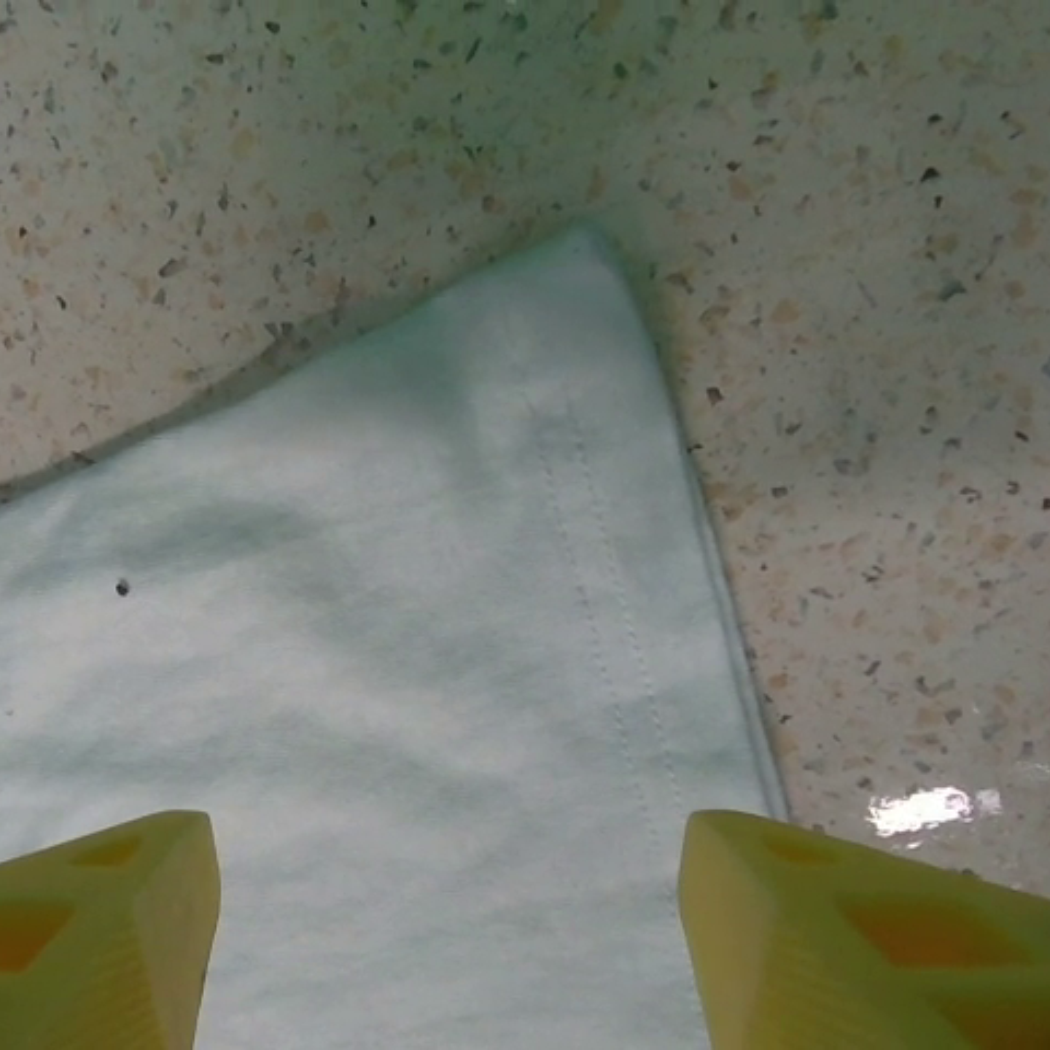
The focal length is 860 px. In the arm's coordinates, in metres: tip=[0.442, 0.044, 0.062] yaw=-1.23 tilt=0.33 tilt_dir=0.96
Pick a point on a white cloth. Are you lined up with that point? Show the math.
White cloth: pixel (418, 639)
Spot straight below the gripper: (503, 688)
Error right in the picture ~ -0.014 m
Error up in the picture ~ 0.008 m
Picture right, in the arm's axes = (cos(yaw), sin(yaw)) = (cos(-1.23), sin(-1.23)) = (0.334, -0.942)
Picture up, in the arm's axes = (-sin(yaw), cos(yaw)) = (0.942, 0.334)
Move = error right * picture right + error up * picture up = -0.014 * (0.334, -0.942) + 0.008 * (0.942, 0.334) = (0.003, 0.016) m
Goal = tip + move = (0.442, 0.044) + (0.003, 0.016) = (0.445, 0.060) m
Distance to move = sqrt(0.003**2 + 0.016**2) = 0.016 m
Lined up (within 0.02 m)? 0.016 < 0.02, so yes
